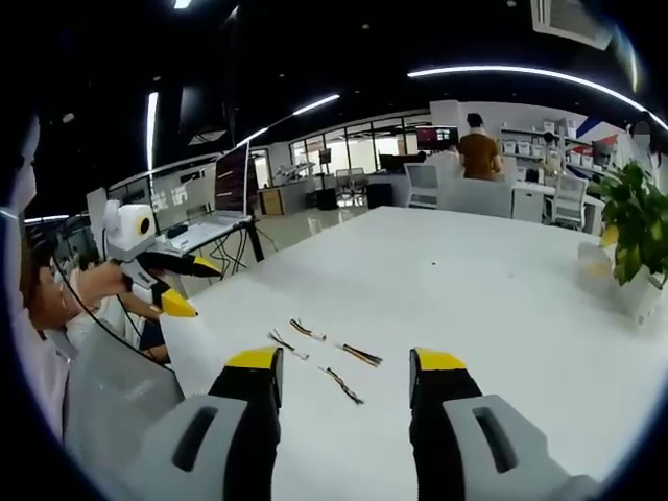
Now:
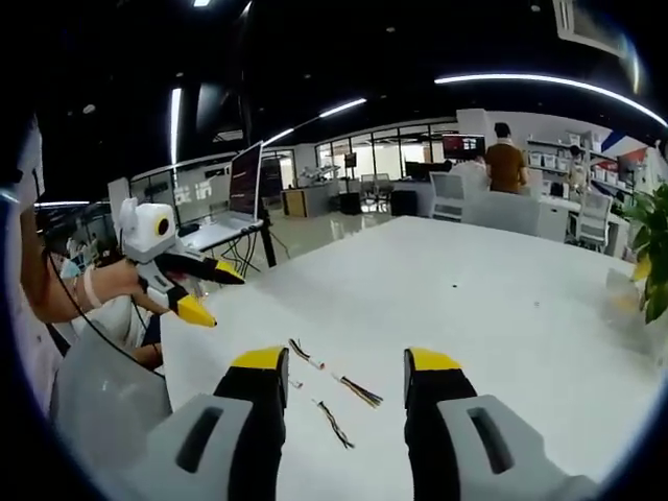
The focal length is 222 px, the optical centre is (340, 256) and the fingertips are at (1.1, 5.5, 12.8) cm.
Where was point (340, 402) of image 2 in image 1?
[345, 366]
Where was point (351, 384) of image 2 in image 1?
[352, 350]
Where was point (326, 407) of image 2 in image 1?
[333, 372]
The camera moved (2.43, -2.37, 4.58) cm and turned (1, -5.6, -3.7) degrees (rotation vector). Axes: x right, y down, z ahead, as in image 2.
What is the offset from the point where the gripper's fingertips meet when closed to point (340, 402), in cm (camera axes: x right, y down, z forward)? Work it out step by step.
Match in image 1: (345, 366)
Lens distortion: too large to triangulate
Estimated depth ~ 24.5 cm
Right of the camera ~ 0.0 cm
Down from the camera ~ 19.2 cm
From the fingertips = (right, down, depth) - fingertips = (0.0, 19.2, 24.5) - (1.1, 5.5, 12.8) = (-1.1, 13.7, 11.7) cm
Is that point where the fingertips would close? no
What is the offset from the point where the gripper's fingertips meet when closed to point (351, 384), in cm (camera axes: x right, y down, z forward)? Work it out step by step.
Match in image 1: (352, 350)
Lens distortion: too large to triangulate
Estimated depth ~ 27.2 cm
Right of the camera ~ 1.5 cm
Down from the camera ~ 17.9 cm
From the fingertips = (right, down, depth) - fingertips = (1.5, 17.9, 27.2) - (1.1, 5.5, 12.8) = (0.4, 12.4, 14.4) cm
Is that point where the fingertips would close? no
